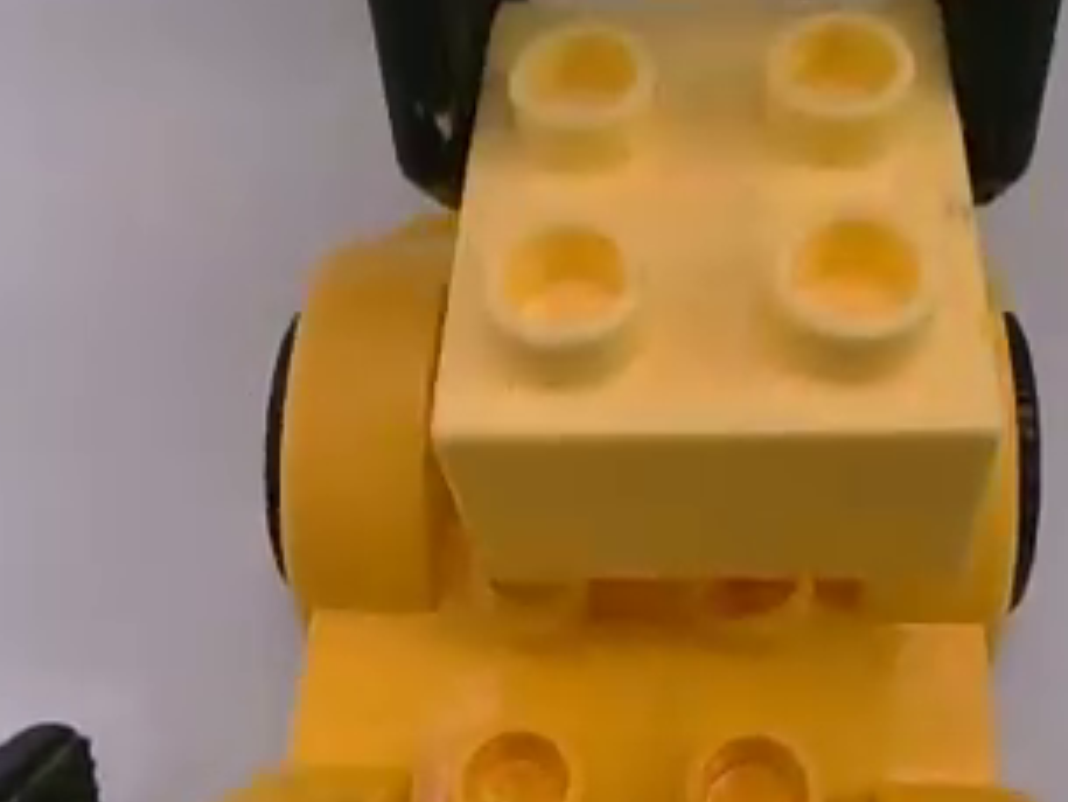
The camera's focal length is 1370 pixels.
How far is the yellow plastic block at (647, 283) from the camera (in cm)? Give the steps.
True size ≈ 3.2 cm
Opposite edges: (453, 283), (982, 283)
Size in the image = 982 - 453 = 529 px
Distance from the camera = focal length × true size / size in the image = 1370 × 3.2 / 529 = 8.3 cm
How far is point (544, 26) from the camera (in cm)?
9.5
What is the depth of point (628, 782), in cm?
9.5
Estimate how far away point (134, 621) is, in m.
0.13
